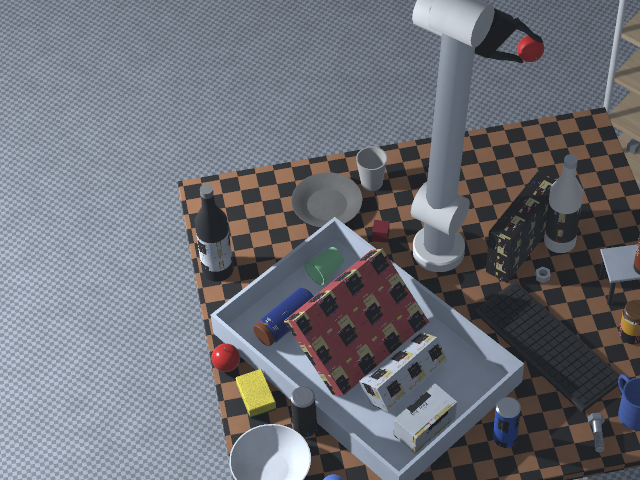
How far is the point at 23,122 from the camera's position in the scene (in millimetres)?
5289

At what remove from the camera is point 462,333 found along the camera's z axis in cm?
368.5

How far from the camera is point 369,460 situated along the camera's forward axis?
347.7 centimetres

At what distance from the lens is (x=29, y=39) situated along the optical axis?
18.126ft

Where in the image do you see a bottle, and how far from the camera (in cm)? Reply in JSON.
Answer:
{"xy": [213, 238], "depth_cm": 369.8}

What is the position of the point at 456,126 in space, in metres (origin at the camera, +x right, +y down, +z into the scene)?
(0.296, -0.247, 3.486)

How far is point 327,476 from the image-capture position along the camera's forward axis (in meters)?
3.44

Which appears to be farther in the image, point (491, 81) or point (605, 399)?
point (491, 81)

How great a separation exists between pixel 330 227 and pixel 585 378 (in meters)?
0.70

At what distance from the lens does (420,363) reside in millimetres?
3579

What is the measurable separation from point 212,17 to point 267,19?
0.19m

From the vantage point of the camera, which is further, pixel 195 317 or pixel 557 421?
pixel 195 317

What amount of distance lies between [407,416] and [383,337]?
0.711ft

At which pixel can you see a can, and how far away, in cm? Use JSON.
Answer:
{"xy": [506, 422], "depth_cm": 343.4}

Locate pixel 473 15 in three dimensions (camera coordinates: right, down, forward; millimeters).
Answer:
(310, -454, 3246)

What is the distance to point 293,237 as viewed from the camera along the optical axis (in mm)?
3903

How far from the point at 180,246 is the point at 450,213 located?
4.849ft

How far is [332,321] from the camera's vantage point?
11.716ft
